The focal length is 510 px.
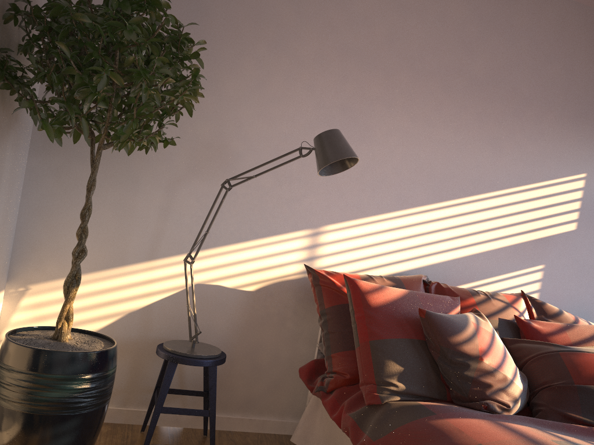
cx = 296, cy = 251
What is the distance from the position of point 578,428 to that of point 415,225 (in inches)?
54.2

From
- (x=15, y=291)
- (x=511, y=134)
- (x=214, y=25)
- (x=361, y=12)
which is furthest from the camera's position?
(x=511, y=134)

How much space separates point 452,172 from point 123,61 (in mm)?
1949

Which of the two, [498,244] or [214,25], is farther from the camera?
[498,244]

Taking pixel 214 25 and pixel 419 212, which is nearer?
pixel 214 25

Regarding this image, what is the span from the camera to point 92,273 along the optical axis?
259cm

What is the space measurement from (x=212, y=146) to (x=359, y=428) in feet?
5.20

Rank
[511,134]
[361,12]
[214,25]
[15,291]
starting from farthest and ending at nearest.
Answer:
[511,134] > [361,12] > [214,25] > [15,291]

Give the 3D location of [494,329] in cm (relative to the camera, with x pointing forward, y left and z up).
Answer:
(258, -99, -40)

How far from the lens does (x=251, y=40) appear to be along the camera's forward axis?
8.97ft

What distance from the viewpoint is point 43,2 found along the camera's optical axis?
230cm

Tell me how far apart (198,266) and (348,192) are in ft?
3.11

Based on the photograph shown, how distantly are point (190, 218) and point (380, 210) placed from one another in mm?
1093

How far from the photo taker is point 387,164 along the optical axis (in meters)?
2.99

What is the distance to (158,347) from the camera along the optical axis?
2412 mm

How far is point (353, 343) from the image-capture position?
2.48 m

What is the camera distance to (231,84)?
2.72m

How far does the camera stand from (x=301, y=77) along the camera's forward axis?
282 centimetres

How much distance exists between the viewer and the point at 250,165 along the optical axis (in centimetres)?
278

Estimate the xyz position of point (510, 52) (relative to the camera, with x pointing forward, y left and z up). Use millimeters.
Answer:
(3169, -1315, 1225)

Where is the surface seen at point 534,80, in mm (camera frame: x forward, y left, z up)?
(3230, -1494, 1073)

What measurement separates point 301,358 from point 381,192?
1068 millimetres

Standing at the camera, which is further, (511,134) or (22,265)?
(511,134)
